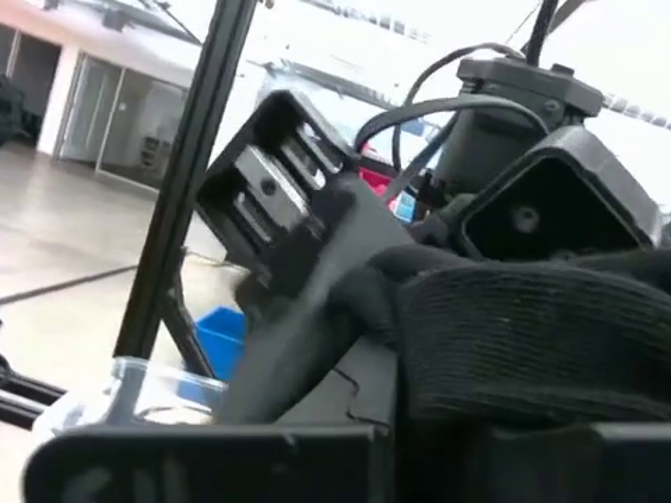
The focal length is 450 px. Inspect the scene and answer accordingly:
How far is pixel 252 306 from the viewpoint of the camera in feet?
0.49

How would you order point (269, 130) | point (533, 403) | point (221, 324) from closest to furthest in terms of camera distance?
point (533, 403) < point (269, 130) < point (221, 324)

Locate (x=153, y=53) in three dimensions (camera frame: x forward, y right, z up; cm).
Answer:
(488.7, -193.7, 210.6)

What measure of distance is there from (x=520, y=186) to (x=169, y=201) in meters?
0.49

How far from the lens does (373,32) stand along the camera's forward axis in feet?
14.03

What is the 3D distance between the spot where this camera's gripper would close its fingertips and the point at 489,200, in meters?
0.07

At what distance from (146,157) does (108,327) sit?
2885mm

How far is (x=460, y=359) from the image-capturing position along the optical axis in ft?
0.24

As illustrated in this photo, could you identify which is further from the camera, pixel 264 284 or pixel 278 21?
pixel 278 21

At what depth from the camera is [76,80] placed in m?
5.12

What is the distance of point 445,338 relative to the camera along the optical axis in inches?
2.94

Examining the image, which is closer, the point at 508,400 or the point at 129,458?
the point at 129,458

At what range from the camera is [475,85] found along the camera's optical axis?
0.21 meters

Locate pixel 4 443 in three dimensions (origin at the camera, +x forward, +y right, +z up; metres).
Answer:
(1.759, -1.257, -0.733)

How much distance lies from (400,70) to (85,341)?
3.48 meters

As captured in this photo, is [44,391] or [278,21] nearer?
[44,391]

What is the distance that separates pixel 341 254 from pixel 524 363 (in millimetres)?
64

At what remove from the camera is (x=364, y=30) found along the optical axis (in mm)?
4303

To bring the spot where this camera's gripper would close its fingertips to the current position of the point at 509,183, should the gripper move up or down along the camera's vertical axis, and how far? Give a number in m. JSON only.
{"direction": "up", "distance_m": 0.042}

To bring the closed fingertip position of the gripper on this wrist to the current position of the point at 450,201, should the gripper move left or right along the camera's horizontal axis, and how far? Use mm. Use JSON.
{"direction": "right", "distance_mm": 36}

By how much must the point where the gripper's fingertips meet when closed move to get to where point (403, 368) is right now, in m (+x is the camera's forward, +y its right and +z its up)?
(-0.031, -0.004, -0.001)

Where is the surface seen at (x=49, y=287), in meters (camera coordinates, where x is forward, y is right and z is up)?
(3.295, -2.035, -0.255)

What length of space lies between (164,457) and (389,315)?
64 mm

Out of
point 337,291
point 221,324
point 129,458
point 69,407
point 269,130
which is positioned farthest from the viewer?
point 221,324

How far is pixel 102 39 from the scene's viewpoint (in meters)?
4.86

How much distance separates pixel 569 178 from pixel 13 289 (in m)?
3.62

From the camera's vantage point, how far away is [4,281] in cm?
311.3
